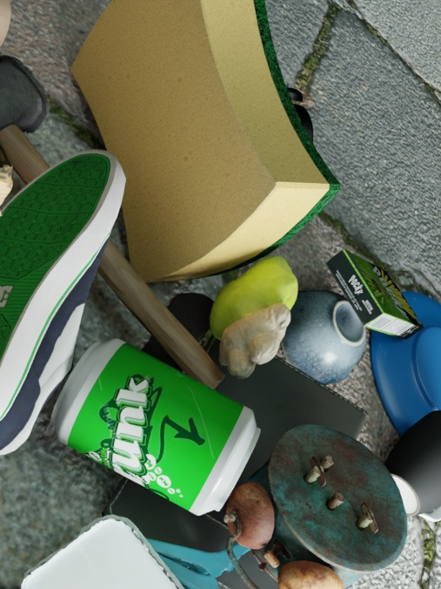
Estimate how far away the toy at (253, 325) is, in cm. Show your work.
Opposite edges: (249, 268), (249, 376)
Actual size ≈ 9.1 cm
Apparent size = 376 - 268 = 108 px
Focal length ≈ 800 px
Depth = focal length × actual size / apparent size = 800 × 9.1 / 108 = 67.4 cm
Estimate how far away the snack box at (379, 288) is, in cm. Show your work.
Opposite edges: (344, 249), (402, 338)
Actual size ≈ 11.5 cm
Apparent size = √((402 - 344)² + (338 - 249)²) = 106 px
Depth = focal length × actual size / apparent size = 800 × 11.5 / 106 = 86.8 cm
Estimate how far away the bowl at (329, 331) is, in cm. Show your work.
Opposite edges: (323, 290), (323, 384)
Actual size ≈ 9.7 cm
Apparent size = 384 - 290 = 94 px
Depth = focal length × actual size / apparent size = 800 × 9.7 / 94 = 82.6 cm
